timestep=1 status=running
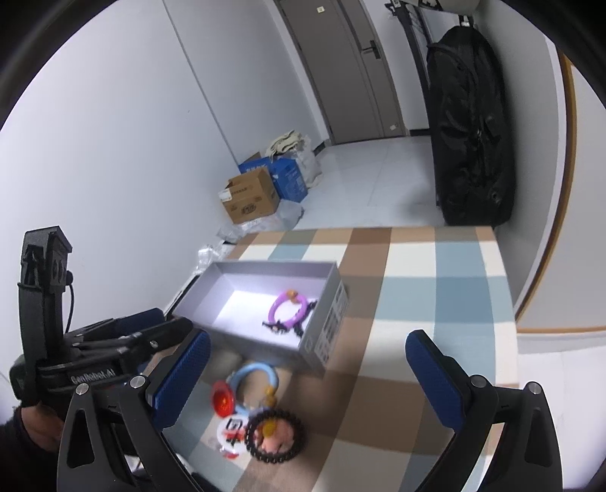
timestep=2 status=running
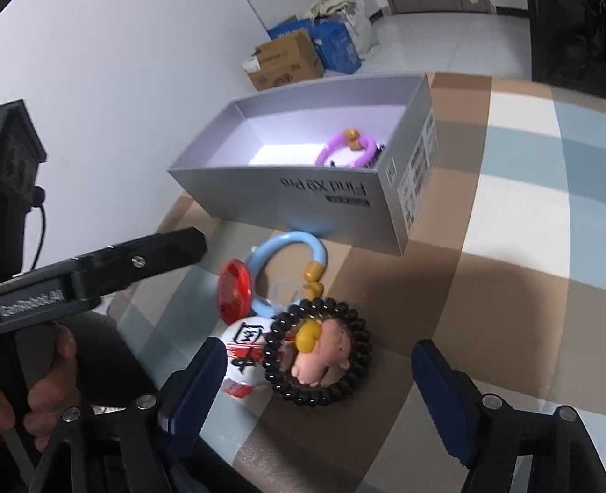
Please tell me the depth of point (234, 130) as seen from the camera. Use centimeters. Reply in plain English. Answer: Depth: 25 centimetres.
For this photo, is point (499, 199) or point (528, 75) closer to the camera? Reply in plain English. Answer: Should be point (499, 199).
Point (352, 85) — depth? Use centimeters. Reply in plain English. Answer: Somewhere near 18 centimetres.
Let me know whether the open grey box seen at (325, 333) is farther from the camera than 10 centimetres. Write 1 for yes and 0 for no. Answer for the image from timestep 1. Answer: 1
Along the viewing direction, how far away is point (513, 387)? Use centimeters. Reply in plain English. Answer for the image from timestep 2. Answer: Maybe 9 centimetres.
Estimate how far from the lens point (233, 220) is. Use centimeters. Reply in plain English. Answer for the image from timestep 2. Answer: 24 centimetres or so.
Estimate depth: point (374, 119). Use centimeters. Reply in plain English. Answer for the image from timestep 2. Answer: It's 19 centimetres away.
